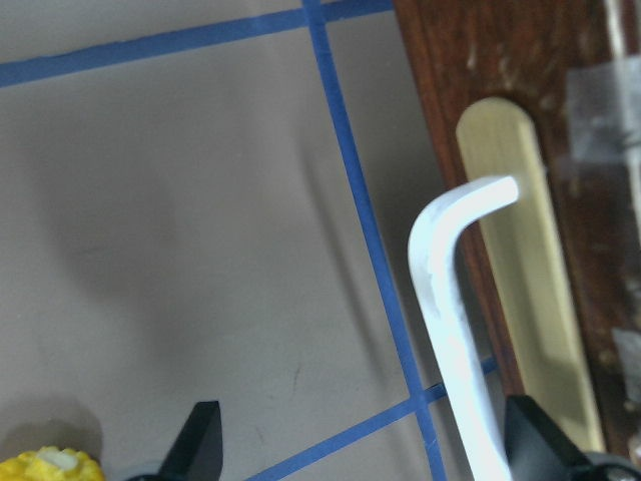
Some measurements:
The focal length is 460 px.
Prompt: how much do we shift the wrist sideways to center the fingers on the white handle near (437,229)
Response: right 0.018 m

